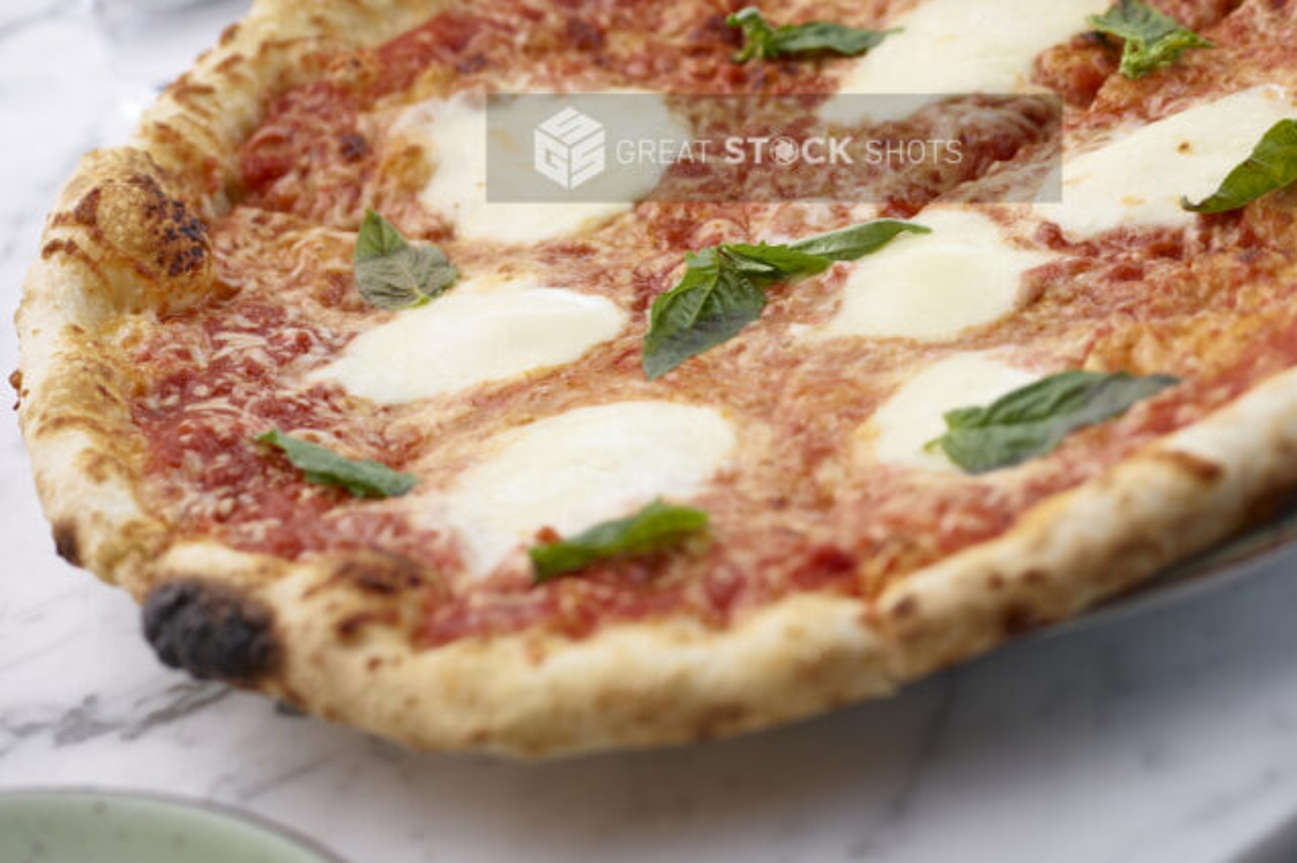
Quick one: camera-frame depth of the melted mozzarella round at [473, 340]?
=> 72.0 centimeters
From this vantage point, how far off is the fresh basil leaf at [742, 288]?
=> 72.2 centimeters
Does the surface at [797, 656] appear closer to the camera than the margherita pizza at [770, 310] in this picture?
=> yes
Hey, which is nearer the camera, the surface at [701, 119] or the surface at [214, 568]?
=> the surface at [214, 568]
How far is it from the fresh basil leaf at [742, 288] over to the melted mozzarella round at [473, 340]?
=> 5.2 centimeters
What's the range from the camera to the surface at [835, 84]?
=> 79.9 centimeters
